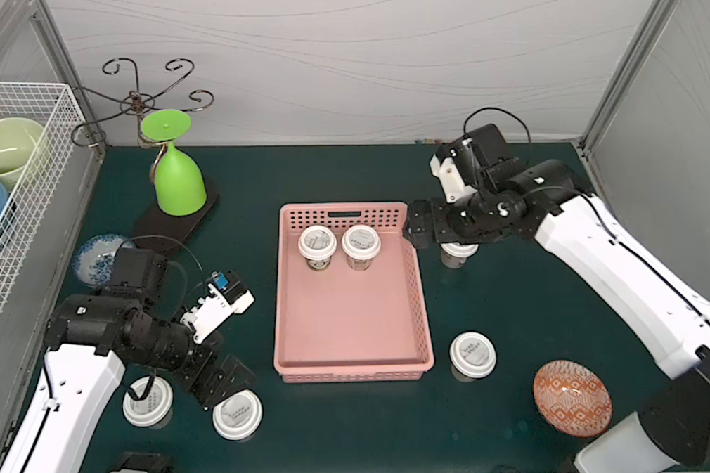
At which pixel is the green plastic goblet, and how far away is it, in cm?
(179, 186), 85.4 cm
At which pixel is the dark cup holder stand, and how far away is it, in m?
(136, 102), 0.851 m
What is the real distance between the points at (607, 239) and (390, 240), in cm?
57.0
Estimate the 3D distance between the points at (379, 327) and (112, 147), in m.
0.788
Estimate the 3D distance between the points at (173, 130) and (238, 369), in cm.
36.9
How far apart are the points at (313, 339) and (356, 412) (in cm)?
14.2
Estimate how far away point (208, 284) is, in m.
0.668
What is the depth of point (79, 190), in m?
1.187
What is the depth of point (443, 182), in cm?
73.6
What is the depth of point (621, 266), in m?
0.494
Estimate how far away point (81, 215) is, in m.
1.158
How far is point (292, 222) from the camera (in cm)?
104.4
